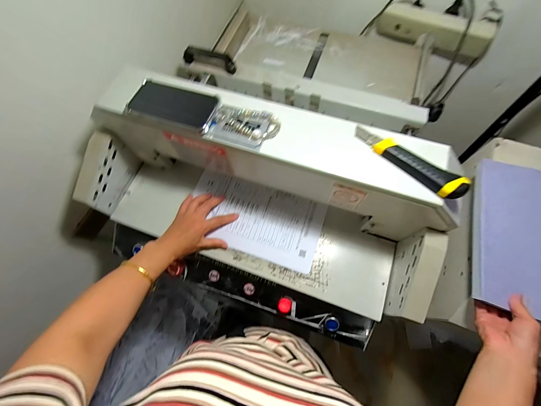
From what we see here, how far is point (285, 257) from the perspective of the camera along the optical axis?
0.53 meters

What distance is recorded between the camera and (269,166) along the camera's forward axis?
59.5 cm

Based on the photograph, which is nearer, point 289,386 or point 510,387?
point 289,386

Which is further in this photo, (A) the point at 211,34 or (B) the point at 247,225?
(A) the point at 211,34

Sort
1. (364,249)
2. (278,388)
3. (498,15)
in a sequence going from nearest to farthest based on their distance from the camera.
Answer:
(278,388)
(364,249)
(498,15)

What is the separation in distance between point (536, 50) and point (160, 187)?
41.48 inches

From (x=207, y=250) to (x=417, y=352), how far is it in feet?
3.85

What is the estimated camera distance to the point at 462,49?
0.70m

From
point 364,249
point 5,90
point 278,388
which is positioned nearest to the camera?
point 278,388

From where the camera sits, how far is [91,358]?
321 mm

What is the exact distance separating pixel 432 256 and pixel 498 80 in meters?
0.75

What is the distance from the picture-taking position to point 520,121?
88.0 cm

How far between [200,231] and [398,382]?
1199mm

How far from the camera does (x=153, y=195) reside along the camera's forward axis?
24.53 inches

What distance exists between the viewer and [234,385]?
24.2 cm

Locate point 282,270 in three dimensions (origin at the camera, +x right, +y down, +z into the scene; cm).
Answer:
(2.5, 13.4, 52.2)

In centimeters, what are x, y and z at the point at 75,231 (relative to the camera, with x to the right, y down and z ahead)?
(-55.2, 7.9, 74.5)

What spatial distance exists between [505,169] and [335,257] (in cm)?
39.4

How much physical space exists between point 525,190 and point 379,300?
0.36 m

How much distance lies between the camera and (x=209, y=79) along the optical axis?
66.3 cm

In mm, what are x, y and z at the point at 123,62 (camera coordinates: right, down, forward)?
(-267, -255, 471)

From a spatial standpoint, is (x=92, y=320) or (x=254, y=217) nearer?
(x=92, y=320)

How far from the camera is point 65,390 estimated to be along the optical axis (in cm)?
24.1
